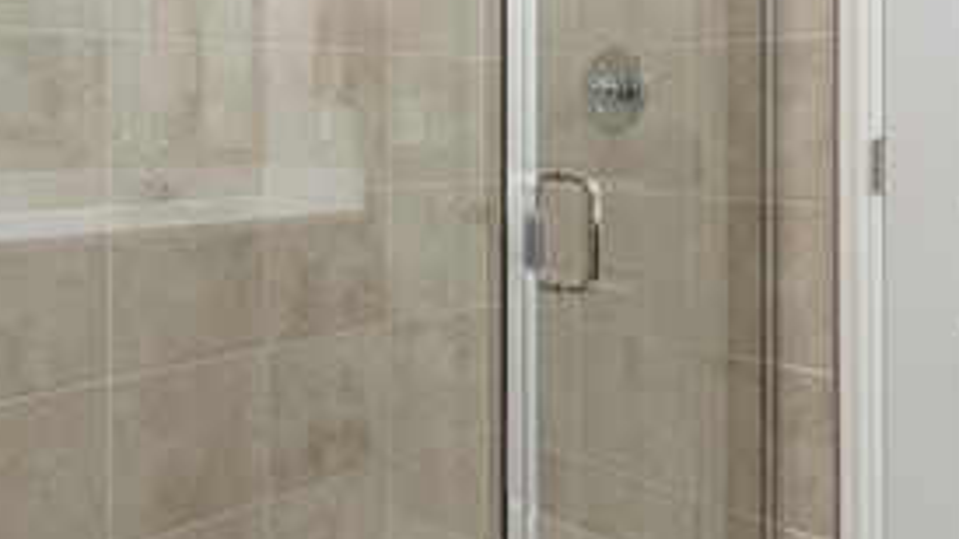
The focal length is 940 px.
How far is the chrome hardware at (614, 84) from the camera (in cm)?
153.6
